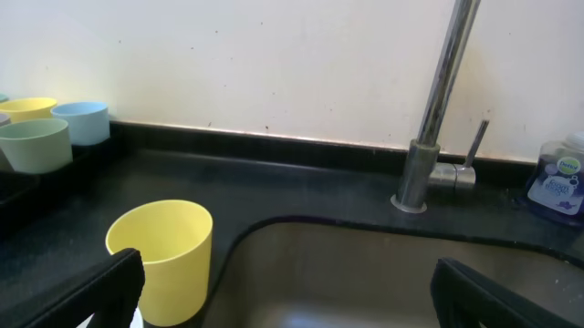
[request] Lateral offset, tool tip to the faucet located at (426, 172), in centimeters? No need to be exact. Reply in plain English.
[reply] To be in line with the faucet located at (426, 172), the fingertips should slide 17 cm to the right.
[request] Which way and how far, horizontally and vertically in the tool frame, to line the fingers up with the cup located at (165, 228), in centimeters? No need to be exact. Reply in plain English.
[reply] The alignment correction needed for the cup located at (165, 228) in the gripper's frame is 11 cm to the left and 10 cm down.
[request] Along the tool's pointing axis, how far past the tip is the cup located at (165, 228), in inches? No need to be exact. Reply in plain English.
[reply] The axial distance from the jaws to the cup located at (165, 228) is 5 in.
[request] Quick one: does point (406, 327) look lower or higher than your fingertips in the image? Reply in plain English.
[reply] Point (406, 327) is lower in the image.
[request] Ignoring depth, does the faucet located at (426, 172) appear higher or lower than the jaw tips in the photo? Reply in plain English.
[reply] In the photo, the faucet located at (426, 172) appears higher than the jaw tips.
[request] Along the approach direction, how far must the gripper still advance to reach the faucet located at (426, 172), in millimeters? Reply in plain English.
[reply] In the pointing direction, the distance still to close between the jaws and the faucet located at (426, 172) is 265 mm.
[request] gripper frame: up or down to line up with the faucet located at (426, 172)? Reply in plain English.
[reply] In the gripper frame, the vertical direction toward the faucet located at (426, 172) is down.
